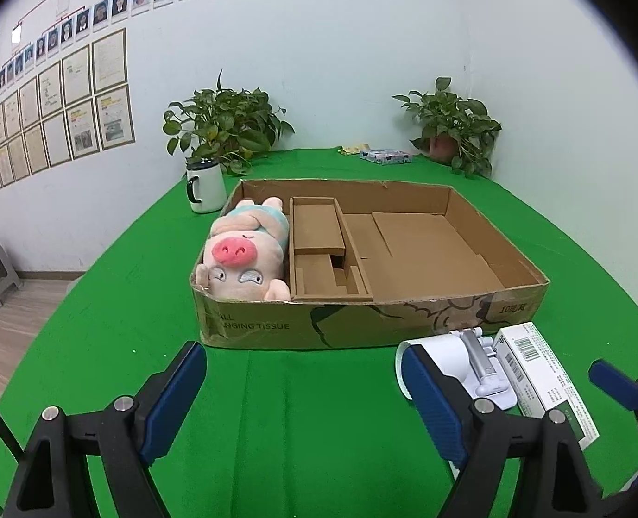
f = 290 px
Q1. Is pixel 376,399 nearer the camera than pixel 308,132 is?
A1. Yes

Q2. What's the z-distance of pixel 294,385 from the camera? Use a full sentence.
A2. The depth at pixel 294,385 is 0.252 m.

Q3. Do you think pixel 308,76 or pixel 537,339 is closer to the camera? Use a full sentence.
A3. Measured from the camera, the closer of pixel 308,76 and pixel 537,339 is pixel 537,339.

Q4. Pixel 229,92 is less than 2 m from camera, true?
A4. Yes

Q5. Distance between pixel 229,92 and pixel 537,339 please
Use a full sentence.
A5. Pixel 229,92 and pixel 537,339 are 1.218 m apart.

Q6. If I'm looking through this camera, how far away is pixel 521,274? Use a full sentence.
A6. Pixel 521,274 appears at a camera distance of 0.330 m.

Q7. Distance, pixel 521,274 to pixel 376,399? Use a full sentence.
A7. A string stretched from pixel 521,274 to pixel 376,399 would measure 0.274 m.

